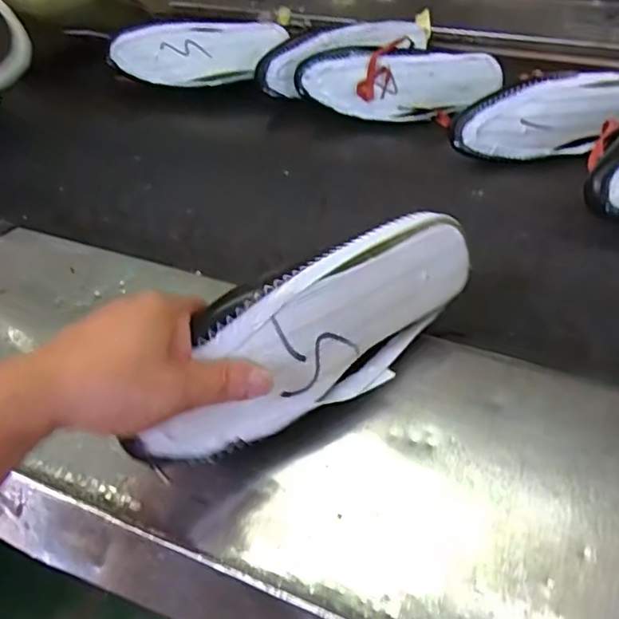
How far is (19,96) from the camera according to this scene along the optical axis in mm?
905

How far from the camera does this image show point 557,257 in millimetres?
585

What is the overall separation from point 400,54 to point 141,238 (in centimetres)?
43.2

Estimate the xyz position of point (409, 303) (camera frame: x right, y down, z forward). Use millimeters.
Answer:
(70, -4, 417)

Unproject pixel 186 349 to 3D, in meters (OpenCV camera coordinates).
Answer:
(-0.068, 0.022, 0.327)

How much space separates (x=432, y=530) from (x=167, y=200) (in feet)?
1.625

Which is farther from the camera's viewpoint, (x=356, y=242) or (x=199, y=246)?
(x=199, y=246)

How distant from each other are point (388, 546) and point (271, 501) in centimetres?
7.7

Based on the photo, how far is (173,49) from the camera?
0.890 metres

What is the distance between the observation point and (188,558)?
1.141 feet

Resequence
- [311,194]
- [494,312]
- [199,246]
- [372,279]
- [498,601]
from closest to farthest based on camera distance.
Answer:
[498,601] → [372,279] → [494,312] → [199,246] → [311,194]

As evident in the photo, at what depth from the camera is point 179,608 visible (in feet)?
1.132

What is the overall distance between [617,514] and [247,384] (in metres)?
0.232

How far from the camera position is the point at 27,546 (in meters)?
0.390

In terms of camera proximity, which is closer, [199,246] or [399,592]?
[399,592]

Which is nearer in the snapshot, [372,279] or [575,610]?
[575,610]

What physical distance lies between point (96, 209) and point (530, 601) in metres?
0.598

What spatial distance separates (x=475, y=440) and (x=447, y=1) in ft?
3.459

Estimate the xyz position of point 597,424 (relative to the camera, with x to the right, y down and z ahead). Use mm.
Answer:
(193, 77, 397)

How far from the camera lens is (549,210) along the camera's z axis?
2.154 feet

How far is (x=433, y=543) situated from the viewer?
350mm

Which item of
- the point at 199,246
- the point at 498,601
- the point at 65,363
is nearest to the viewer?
the point at 65,363

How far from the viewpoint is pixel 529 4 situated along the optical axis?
1081 mm
